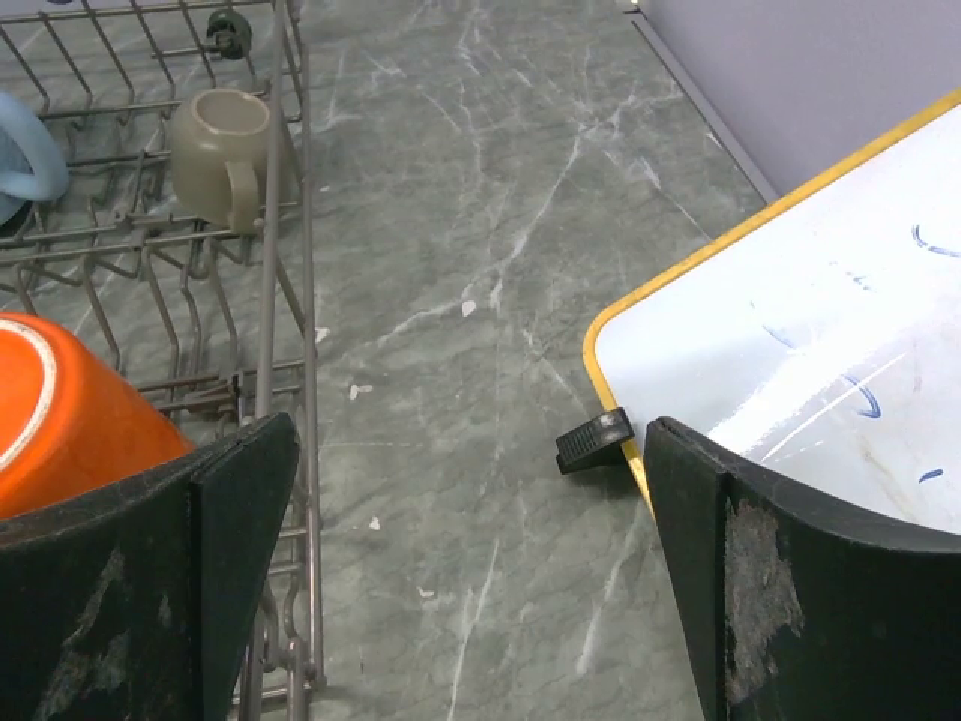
Determine if the end effector, advanced 0.3 m along its pointing direction, would still be short of the light-blue mug at column 35, row 173. Write 1 for yes and 0 for no.
Answer: 0
Should the TCP slide left or right to align with the light-blue mug at column 35, row 173?
Answer: left
Fingertips to the beige cup, what's the distance, in m? Roughly is fine. Digits only.
Answer: 0.25
Looking at this photo, what's the depth of the orange mug at column 78, row 428, in m? Roughly is fine. Digits only.
Answer: 0.17
So is the orange mug at column 78, row 428 left of the fingers, or right of them?
Answer: left
